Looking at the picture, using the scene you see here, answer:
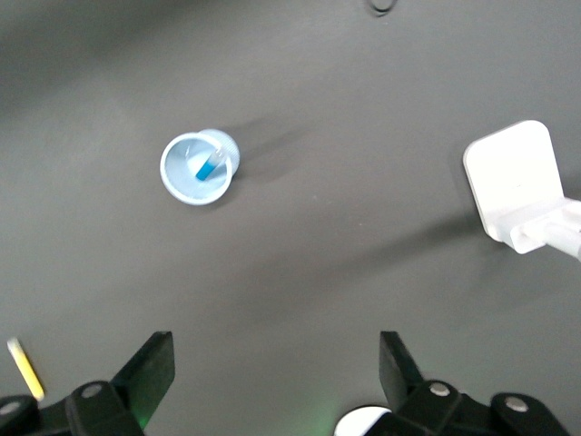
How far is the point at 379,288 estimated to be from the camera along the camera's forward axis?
0.60 m

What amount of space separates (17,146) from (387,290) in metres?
0.64

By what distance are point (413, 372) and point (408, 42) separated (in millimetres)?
483

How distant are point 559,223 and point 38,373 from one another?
0.93 meters

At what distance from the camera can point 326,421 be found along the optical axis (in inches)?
27.21

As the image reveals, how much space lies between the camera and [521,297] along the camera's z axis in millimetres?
596

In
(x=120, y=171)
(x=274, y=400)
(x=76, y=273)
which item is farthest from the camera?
(x=274, y=400)

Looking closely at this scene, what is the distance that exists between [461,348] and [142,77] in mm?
694

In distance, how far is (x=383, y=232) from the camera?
567 millimetres

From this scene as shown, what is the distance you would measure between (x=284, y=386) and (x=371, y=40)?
609 millimetres

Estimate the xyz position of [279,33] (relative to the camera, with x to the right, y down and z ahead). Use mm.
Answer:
(-19, -256, 481)

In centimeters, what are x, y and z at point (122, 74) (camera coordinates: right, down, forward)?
(-24.7, -20.8, 50.3)

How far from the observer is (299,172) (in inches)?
21.27

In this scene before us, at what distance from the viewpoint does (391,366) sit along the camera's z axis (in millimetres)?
127

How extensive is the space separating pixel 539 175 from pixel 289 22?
1.393 feet

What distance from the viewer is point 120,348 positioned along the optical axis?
65.3 centimetres

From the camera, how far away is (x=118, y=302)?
0.62 meters

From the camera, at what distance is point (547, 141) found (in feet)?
1.64

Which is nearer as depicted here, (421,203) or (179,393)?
(421,203)

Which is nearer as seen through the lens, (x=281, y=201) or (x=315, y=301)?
(x=281, y=201)

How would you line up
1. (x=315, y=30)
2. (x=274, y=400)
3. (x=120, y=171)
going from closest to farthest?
(x=315, y=30) → (x=120, y=171) → (x=274, y=400)

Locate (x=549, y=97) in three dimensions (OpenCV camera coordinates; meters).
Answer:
(0.366, -0.173, 0.496)
